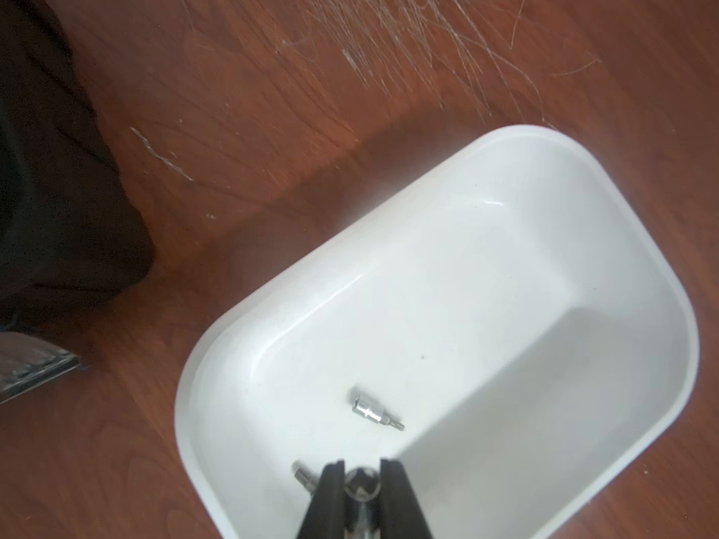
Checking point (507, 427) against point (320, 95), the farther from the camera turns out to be point (320, 95).
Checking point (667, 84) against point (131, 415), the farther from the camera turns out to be point (667, 84).
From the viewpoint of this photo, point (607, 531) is two hundred twenty millimetres away.
